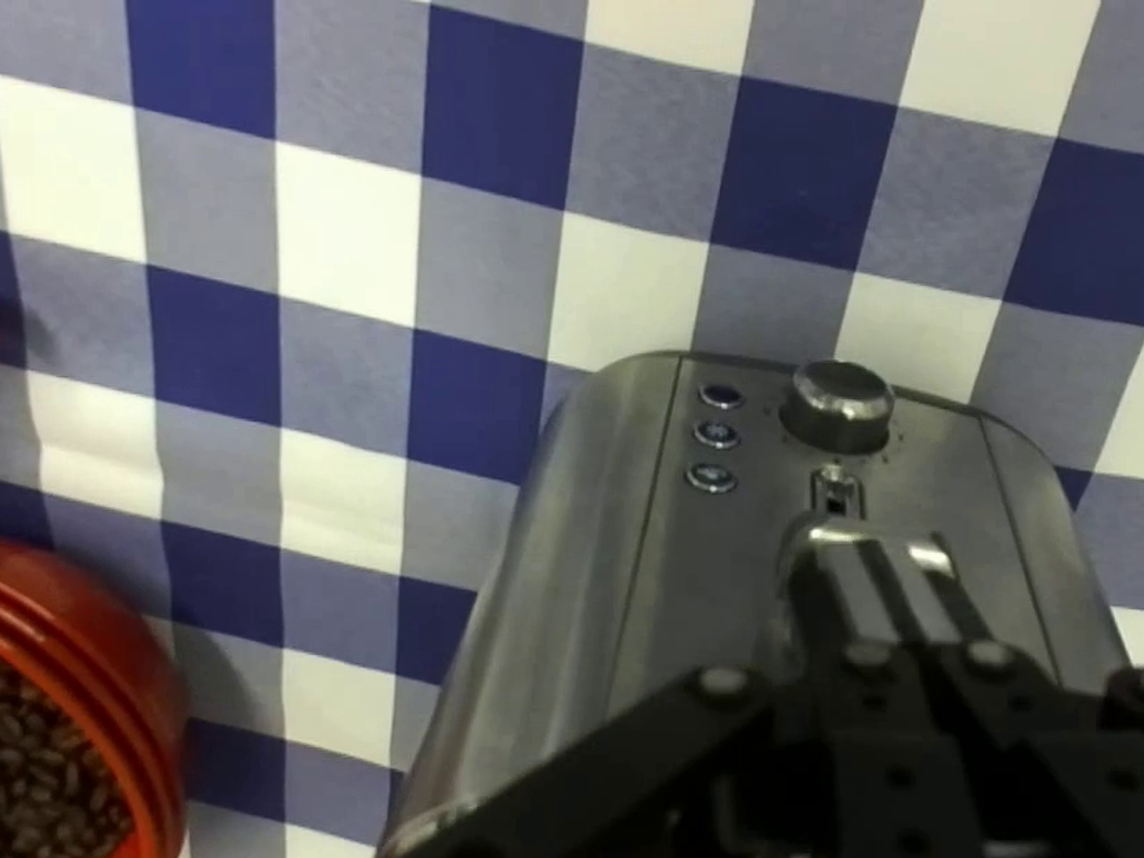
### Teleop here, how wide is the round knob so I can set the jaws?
About 2.4 cm.

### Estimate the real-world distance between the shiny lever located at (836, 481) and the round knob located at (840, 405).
About 1.9 cm.

